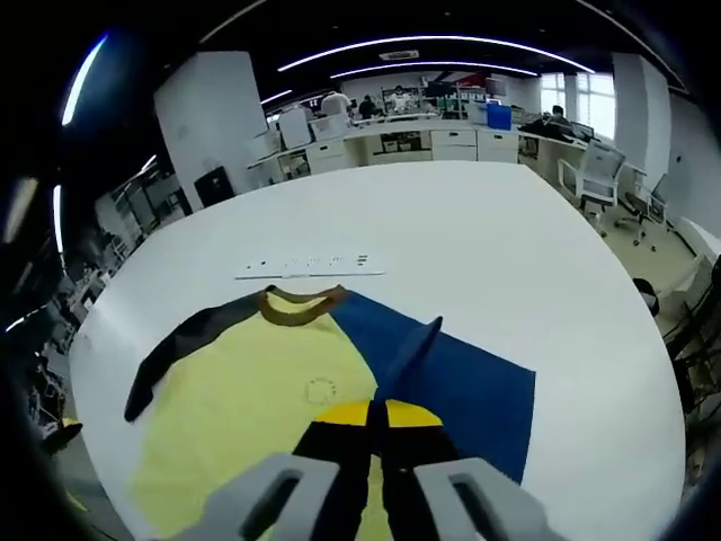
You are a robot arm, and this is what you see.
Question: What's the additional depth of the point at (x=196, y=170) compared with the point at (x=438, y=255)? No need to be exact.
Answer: Approximately 1.6 m

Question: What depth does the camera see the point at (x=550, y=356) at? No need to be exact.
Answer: Approximately 0.2 m

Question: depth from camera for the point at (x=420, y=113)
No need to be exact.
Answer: Approximately 4.2 m

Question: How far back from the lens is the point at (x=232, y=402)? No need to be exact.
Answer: Approximately 0.2 m

